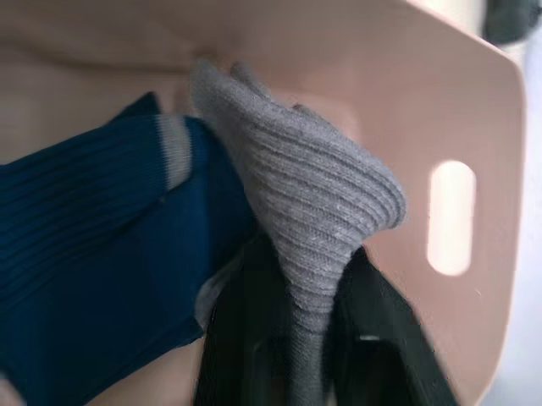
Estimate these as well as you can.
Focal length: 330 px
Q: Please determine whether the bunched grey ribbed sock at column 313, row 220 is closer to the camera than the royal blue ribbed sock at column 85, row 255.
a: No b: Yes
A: b
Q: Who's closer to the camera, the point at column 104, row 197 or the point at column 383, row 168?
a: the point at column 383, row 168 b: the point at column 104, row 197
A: a
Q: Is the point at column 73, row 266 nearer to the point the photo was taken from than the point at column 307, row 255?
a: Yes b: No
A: b
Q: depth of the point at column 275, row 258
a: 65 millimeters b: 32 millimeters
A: a
